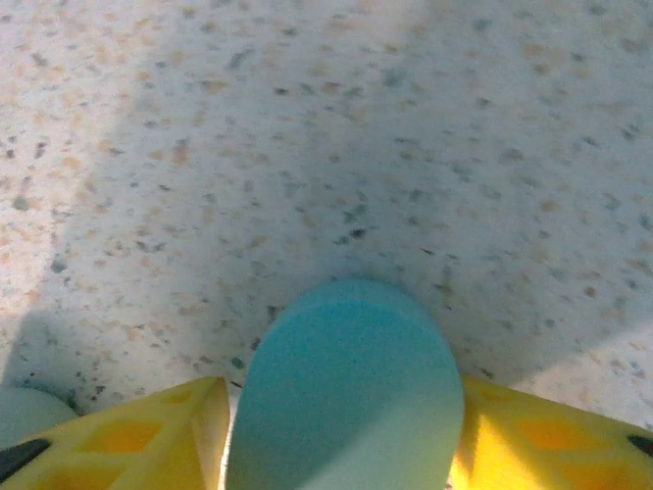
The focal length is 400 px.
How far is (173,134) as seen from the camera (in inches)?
3.56

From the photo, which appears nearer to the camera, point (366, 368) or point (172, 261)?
point (366, 368)

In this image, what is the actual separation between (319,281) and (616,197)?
66 millimetres

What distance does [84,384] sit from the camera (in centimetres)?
10.3

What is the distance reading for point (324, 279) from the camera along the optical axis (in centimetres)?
9.2

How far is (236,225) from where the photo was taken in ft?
0.303

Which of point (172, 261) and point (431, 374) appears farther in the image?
point (172, 261)

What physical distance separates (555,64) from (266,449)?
0.308 feet

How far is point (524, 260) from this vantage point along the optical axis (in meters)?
0.087

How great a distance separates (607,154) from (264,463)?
92 mm

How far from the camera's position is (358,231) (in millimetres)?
90

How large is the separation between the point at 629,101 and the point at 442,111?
0.121 ft

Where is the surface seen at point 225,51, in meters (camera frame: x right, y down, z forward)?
(-0.022, -0.043, 0.086)

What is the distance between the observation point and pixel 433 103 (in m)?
0.084

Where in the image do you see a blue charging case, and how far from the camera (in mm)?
(347, 378), 72 mm

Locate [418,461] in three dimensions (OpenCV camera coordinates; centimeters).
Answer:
(1.6, 3.8, 7.1)

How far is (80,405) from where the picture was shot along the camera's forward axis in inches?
4.12
